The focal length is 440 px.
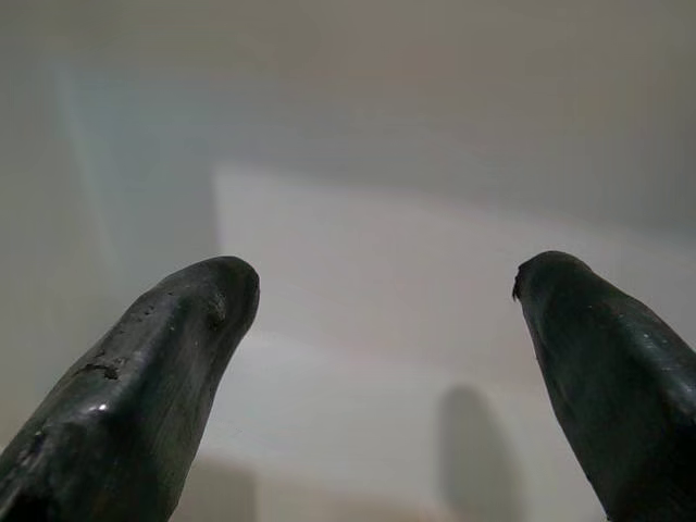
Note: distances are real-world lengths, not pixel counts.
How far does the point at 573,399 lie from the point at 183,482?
6.7 cm

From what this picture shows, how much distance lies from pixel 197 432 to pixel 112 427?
0.019 metres

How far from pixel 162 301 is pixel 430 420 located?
13.4 cm

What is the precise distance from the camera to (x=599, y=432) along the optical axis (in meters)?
0.069

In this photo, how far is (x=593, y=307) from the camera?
0.240 feet

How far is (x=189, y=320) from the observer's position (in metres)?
0.069

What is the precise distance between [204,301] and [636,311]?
7.0 centimetres

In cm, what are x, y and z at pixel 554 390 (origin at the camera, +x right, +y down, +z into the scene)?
(4.0, 2.6, 8.3)

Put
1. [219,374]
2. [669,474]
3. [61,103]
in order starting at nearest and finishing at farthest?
[669,474], [219,374], [61,103]

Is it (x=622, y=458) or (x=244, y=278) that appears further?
(x=244, y=278)

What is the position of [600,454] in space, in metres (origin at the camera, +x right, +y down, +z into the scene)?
(0.040, 0.032, 0.069)

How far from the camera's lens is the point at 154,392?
6.0 centimetres

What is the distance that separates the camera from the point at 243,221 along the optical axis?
0.593 ft

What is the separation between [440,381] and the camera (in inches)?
7.22

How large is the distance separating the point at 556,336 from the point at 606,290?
12 mm

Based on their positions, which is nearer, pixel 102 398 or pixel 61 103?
pixel 102 398

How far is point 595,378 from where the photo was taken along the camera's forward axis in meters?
0.070

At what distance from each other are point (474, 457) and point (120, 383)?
14.1 centimetres

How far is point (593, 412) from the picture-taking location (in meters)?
0.070

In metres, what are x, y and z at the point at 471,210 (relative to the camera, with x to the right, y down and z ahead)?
(0.043, -0.015, 0.150)

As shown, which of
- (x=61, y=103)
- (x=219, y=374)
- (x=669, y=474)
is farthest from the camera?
(x=61, y=103)

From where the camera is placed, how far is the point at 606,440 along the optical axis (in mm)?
67

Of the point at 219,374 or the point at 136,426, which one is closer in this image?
the point at 136,426
